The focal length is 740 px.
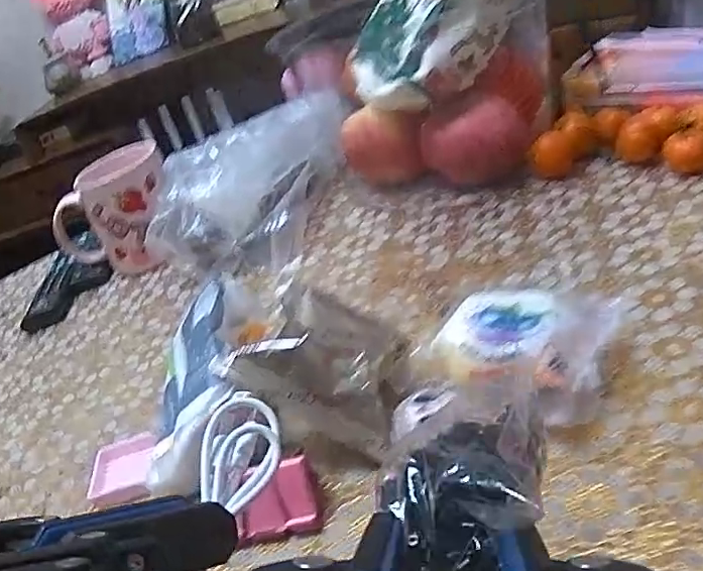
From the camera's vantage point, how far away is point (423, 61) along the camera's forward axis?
1.765 ft

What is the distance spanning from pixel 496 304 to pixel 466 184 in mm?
234

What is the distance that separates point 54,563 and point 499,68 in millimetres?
509

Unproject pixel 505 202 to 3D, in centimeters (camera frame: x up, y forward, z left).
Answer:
(6.2, 54.5, -11.2)

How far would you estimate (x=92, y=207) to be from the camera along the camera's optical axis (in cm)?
64.0

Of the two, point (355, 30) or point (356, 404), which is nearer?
point (356, 404)

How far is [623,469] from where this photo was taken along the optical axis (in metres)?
0.298

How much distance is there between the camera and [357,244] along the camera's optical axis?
567 mm

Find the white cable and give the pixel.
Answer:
(238, 457)

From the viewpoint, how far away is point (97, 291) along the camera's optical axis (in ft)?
2.197

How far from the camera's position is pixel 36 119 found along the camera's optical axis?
1.979 m

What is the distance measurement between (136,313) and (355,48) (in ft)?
0.899

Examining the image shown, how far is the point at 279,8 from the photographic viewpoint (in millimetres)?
1941

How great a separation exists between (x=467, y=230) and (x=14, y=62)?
2.211 m

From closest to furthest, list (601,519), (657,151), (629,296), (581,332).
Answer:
(601,519)
(581,332)
(629,296)
(657,151)

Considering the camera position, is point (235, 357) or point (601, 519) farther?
point (235, 357)

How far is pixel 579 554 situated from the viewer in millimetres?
271

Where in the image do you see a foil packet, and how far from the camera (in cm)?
(319, 361), 35.6 cm

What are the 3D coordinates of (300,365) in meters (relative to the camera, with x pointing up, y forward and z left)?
(-0.038, 0.356, 0.025)
